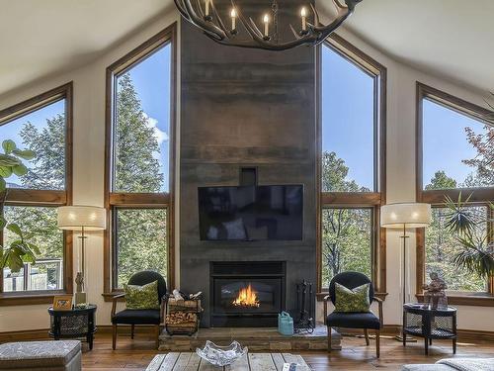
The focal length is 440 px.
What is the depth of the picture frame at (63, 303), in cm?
539.5
